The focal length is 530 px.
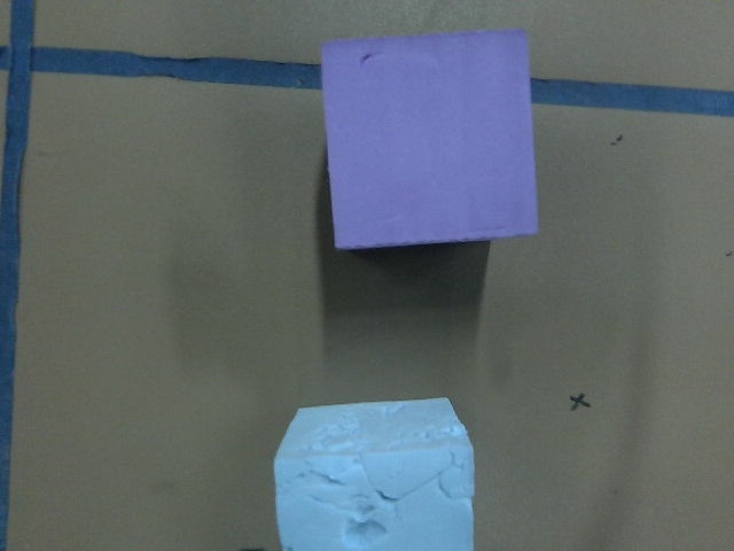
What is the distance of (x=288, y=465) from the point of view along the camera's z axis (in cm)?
15.7

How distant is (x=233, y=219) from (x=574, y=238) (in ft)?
0.447

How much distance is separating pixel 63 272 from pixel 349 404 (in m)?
0.126

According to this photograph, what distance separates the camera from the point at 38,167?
211 millimetres

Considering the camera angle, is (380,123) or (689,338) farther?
(689,338)

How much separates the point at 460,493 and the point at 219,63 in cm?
17.9

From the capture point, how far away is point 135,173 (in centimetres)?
21.1

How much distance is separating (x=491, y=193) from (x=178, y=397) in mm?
147

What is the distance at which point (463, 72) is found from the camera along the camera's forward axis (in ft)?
0.493

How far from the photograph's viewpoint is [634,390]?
0.704 feet

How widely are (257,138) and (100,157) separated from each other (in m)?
0.063

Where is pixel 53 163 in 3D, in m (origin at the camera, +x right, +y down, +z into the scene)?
(-0.125, -0.044, 0.211)

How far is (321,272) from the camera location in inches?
8.36

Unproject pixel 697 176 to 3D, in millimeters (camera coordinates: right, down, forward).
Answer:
(132, -39, 211)

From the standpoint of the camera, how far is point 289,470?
6.20 inches

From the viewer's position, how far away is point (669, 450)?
21.5 centimetres

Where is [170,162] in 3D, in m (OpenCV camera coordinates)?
(-0.079, -0.044, 0.211)

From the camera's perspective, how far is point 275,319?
8.38 inches

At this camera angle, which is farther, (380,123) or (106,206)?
(106,206)

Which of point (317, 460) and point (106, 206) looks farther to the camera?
point (106, 206)

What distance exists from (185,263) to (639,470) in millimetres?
202
